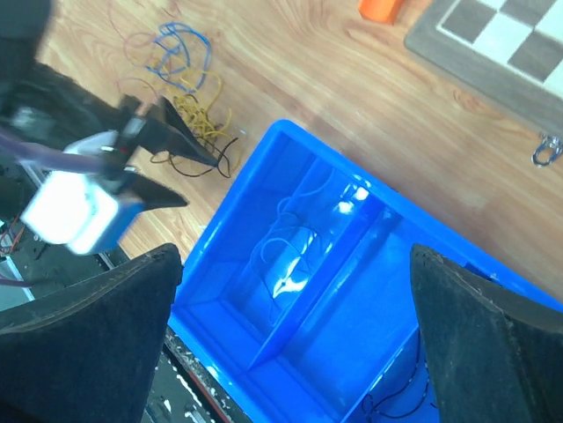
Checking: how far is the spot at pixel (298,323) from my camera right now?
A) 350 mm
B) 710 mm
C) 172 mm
A
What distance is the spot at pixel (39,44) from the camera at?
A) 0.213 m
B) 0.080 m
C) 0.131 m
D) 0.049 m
A
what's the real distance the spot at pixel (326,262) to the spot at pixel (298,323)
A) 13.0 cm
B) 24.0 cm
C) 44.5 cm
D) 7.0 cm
D
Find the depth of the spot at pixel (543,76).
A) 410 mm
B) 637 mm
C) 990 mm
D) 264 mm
D
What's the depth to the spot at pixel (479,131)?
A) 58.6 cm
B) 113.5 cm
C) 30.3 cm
C
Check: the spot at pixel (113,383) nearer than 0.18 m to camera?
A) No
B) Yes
B
